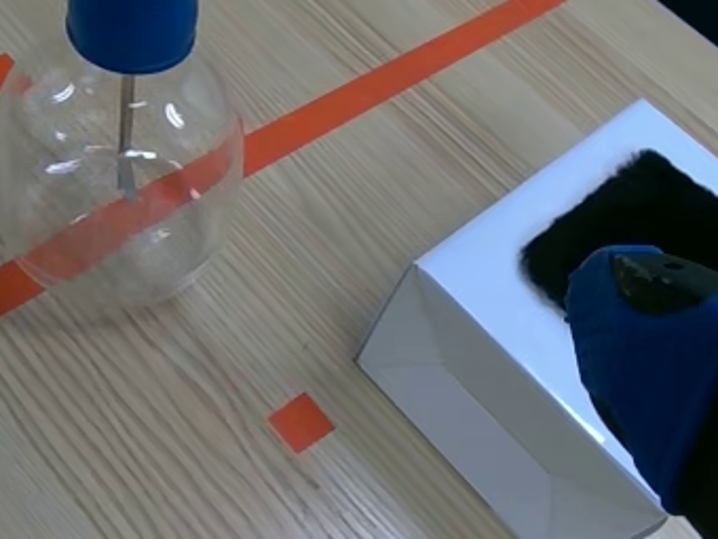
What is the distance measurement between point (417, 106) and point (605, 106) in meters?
0.118

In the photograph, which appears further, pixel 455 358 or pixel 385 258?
pixel 385 258

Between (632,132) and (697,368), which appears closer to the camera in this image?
(697,368)

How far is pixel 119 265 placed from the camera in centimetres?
29.9

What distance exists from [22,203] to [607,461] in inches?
8.42

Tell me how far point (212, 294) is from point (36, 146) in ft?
0.340

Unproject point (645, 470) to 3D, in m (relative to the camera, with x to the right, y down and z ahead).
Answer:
(0.035, 0.024, 0.103)

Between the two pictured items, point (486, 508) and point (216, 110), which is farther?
point (486, 508)

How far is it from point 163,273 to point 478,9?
28.4 cm

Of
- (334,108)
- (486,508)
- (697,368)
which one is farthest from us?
(334,108)

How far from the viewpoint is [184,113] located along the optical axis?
10.84 inches

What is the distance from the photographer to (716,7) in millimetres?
582

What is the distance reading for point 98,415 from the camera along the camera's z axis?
0.306 metres

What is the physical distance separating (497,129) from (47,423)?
0.896 ft

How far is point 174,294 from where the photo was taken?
34.0cm

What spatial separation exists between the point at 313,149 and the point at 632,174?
0.150 metres

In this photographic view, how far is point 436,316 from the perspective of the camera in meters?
0.293

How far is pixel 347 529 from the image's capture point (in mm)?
310

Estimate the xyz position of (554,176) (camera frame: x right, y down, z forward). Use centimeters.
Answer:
(7.6, -3.6, 32.7)

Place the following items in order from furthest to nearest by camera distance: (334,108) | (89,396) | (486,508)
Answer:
(334,108) → (486,508) → (89,396)

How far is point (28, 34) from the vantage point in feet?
1.295

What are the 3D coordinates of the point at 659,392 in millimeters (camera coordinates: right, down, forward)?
(35, 14, 99)

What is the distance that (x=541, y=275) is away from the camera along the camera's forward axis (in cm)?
29.6
